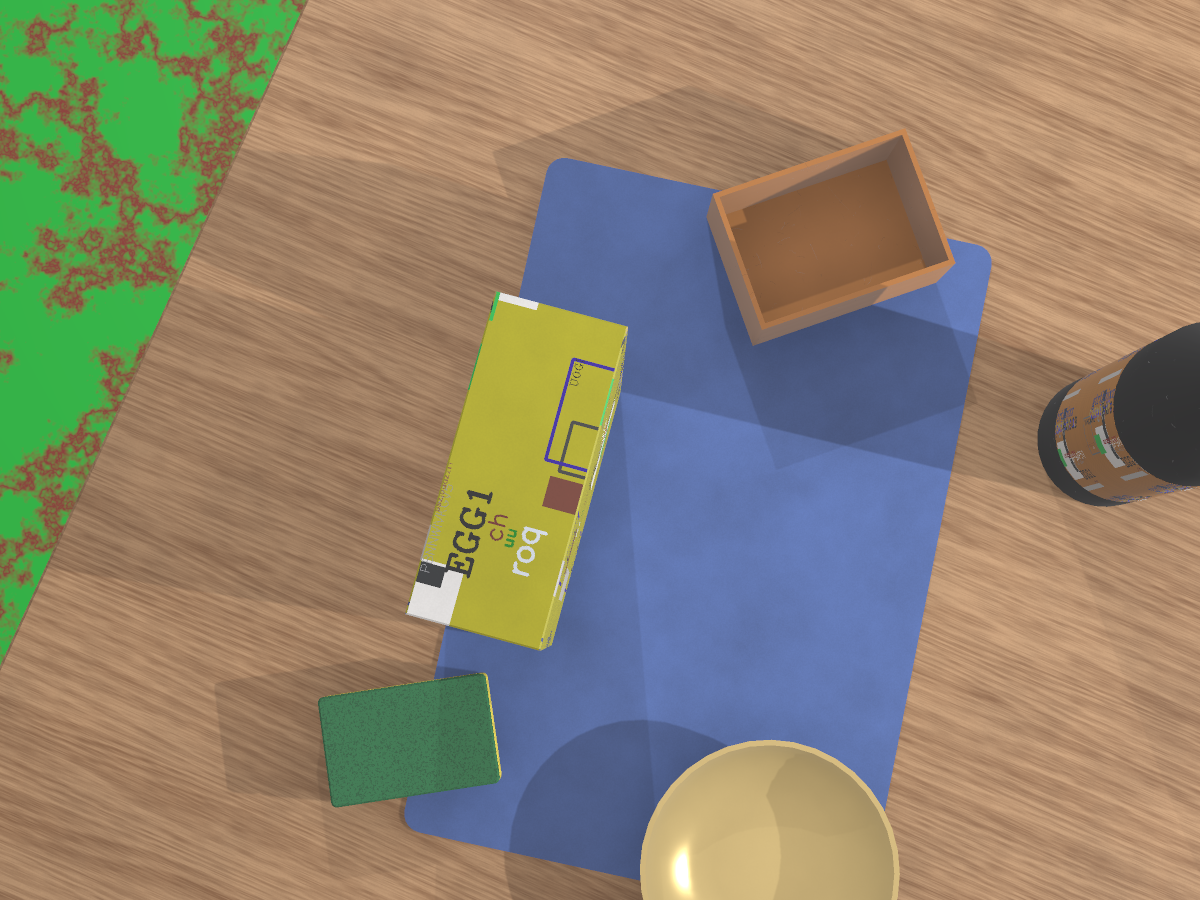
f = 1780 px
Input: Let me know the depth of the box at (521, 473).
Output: Around 792 millimetres.
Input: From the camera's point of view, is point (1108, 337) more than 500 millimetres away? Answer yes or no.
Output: Yes
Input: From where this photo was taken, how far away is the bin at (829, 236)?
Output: The camera is 1030 millimetres from the bin at (829, 236).
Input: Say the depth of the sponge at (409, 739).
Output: Its depth is about 978 millimetres.
